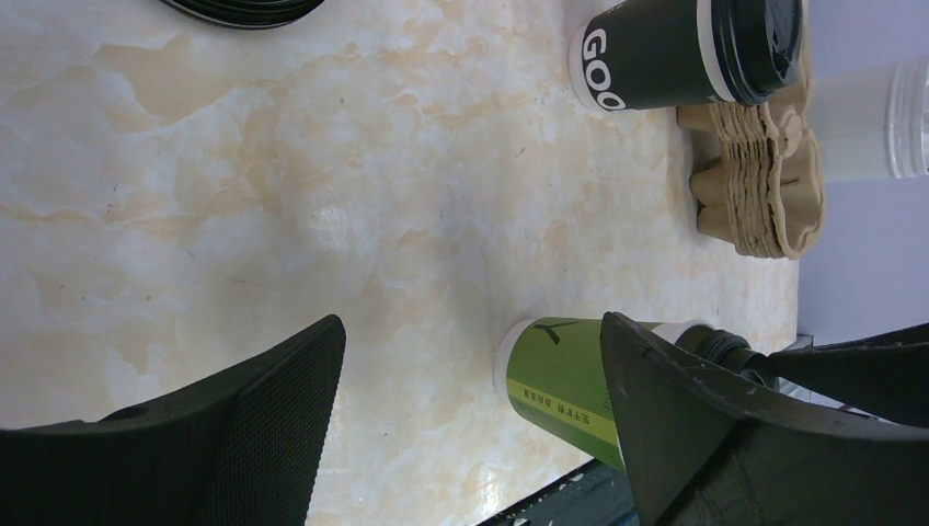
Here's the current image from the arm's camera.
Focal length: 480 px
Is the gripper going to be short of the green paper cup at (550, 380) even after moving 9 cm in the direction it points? No
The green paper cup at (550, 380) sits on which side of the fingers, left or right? Right
